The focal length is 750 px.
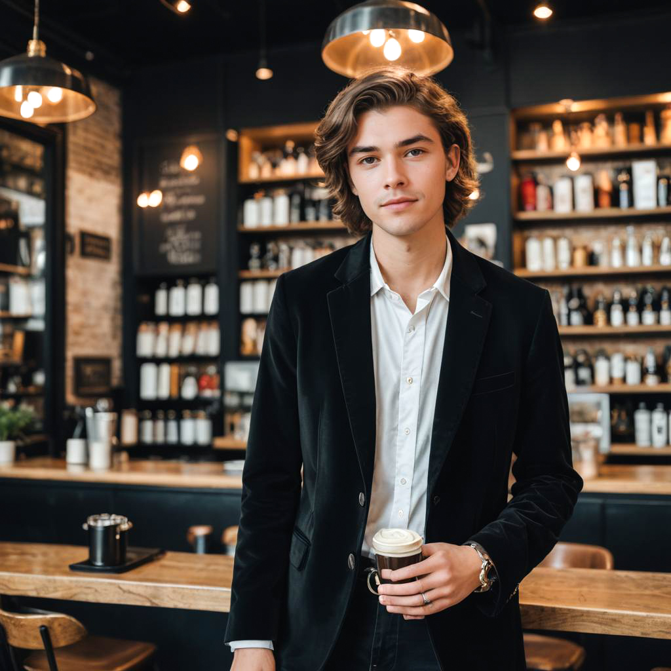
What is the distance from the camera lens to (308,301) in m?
1.46

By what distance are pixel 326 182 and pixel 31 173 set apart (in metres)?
4.25

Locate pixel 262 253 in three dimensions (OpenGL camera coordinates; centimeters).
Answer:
(-59, 66, -609)

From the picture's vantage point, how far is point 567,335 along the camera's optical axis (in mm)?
5516

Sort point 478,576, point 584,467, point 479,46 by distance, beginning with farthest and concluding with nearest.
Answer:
point 479,46 > point 584,467 > point 478,576

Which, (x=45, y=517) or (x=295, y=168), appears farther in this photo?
(x=295, y=168)

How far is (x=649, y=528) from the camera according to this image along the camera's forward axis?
3.19 m

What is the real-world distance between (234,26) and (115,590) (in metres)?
4.36

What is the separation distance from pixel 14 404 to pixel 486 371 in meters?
4.52

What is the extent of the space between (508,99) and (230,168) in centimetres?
210

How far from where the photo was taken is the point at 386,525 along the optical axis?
1377 millimetres

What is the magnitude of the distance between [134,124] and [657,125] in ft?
13.1

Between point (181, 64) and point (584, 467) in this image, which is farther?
point (181, 64)

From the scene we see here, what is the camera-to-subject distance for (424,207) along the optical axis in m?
1.38

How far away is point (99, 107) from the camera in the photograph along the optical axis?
19.2 ft

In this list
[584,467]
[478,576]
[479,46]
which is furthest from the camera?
[479,46]

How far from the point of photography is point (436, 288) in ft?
4.77

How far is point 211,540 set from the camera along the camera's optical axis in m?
2.70

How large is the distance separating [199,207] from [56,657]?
406cm

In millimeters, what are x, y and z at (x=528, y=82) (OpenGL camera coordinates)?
(1325, 1735, -5184)

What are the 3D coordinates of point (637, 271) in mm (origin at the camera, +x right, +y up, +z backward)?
(2041, 431, -5094)

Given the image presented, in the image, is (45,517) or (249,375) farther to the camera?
(249,375)

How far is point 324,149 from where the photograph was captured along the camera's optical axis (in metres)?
1.52
